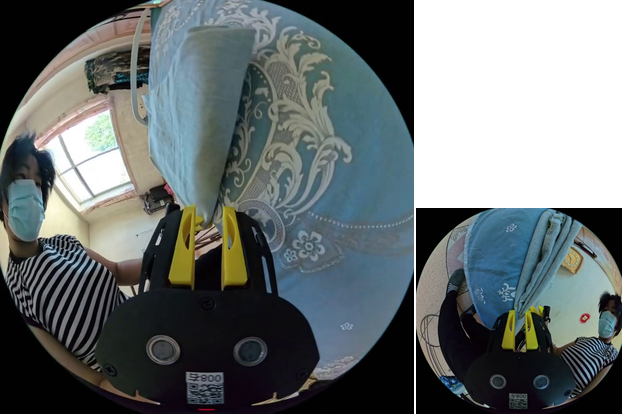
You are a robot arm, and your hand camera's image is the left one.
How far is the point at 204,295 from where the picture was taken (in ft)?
0.158
